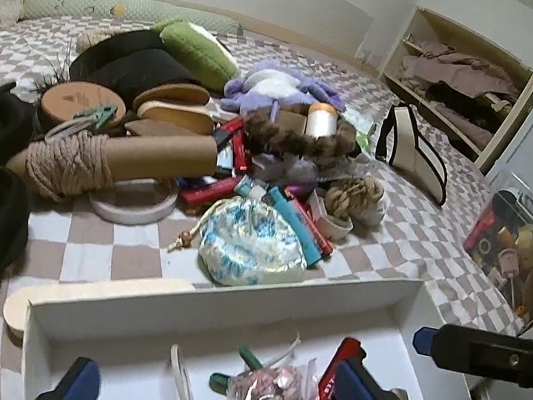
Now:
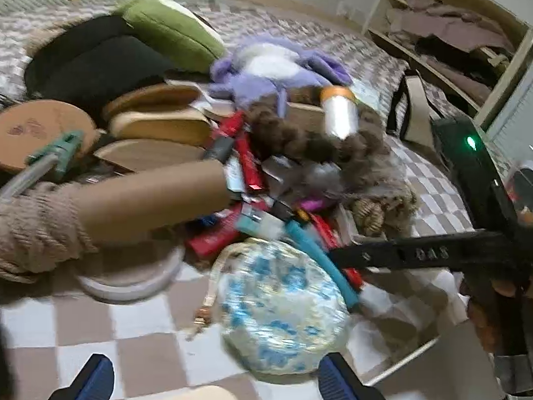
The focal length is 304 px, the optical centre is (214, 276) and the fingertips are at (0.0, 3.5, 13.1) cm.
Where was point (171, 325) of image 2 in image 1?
[157, 244]
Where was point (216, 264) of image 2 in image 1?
[201, 213]
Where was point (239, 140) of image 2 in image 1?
[235, 136]
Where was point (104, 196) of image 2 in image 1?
[127, 145]
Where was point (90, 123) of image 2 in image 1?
[123, 104]
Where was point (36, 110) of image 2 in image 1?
[84, 88]
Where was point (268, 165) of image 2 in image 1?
[257, 158]
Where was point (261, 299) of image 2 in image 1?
[234, 234]
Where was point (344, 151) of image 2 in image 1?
[315, 145]
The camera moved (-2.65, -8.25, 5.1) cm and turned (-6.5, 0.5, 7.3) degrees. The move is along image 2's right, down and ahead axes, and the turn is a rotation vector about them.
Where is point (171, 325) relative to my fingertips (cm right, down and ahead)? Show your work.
Match in image 1: (157, 244)
Lens distortion: small
With the camera's turn undone = (157, 244) rotated by (6.5, -0.5, -7.3) degrees = (147, 216)
Disparity in y = 216 − 325 = -109 px
Pixels from centre = 216 − 276 = -60 px
Depth = (focal length × move down − pixels from centre × move ahead) ÷ disparity = (304 × (-8.25) − (-60) × 5.1) ÷ (-109) = (-2508 − (-306)) ÷ (-109) = -2202 ÷ (-109) = 20.2 cm
Right of the camera ≈ -2.9 cm
Down from the camera ≈ 3.4 cm
From the fingertips = (right, down, depth) − fingertips = (-2.9, 3.4, 20.2) − (0.0, 3.5, 13.1) = (-2.9, -0.1, 7.1) cm
Would the fingertips close on that exact spot? no
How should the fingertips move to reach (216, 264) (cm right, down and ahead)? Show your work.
Match in image 1: (201, 213)
Lens distortion: small
With the camera's turn undone = (201, 213) rotated by (6.5, -0.5, -7.3) degrees = (188, 178)
Disparity in y = 178 − 264 = -86 px
Pixels from centre = 178 − 276 = -98 px
Depth = (focal length × move down − pixels from centre × move ahead) ÷ disparity = (304 × (-8.25) − (-98) × 5.1) ÷ (-86) = (-2508 − (-499.8)) ÷ (-86) = -2008.2 ÷ (-86) = 23.4 cm
Right of the camera = (x − centre x) × depth ÷ focal length = (216 − 214) × 23.4 ÷ 304 = 0.2 cm
Down from the camera = (y − centre y) × depth ÷ focal length = (264 − 276) × 23.4 ÷ 304 = -0.9 cm
From the fingertips = (right, down, depth) − fingertips = (0.2, -0.9, 23.4) − (0.0, 3.5, 13.1) = (0.2, -4.4, 10.3) cm
Would the fingertips close on that exact spot? no
